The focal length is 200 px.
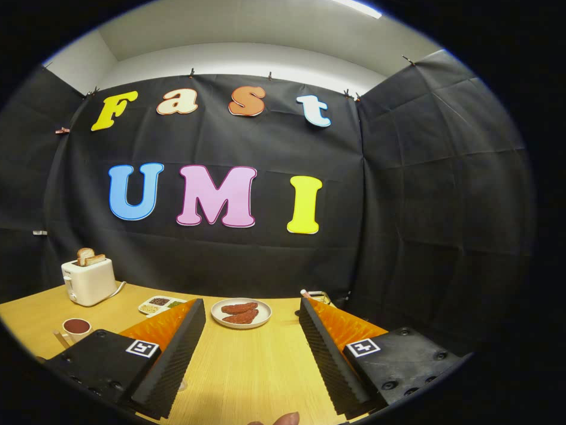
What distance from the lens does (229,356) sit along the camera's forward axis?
32.2 cm

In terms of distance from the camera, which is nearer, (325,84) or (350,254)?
(350,254)

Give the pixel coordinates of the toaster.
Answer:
(88, 282)

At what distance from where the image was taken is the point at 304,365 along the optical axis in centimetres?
30.9

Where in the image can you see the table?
[251,363]

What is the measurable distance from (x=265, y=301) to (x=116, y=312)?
565 millimetres

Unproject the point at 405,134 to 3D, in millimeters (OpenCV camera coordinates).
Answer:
(609, -433, 747)

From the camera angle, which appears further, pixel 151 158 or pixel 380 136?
pixel 380 136

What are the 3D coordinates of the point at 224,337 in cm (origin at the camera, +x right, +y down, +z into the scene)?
(-14.6, 38.7, 41.2)

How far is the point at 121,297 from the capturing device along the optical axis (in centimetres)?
48.3

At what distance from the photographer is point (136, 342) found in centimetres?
5.3

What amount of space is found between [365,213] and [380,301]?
52.7cm

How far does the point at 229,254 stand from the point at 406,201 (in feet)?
2.734

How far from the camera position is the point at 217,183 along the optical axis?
0.814 m

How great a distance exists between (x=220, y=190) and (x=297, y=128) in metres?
0.541

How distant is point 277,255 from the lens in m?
0.857

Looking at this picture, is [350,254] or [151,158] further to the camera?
[350,254]

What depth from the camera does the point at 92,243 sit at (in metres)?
0.630

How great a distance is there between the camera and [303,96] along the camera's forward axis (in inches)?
38.33

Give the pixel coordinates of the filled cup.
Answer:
[76,328]
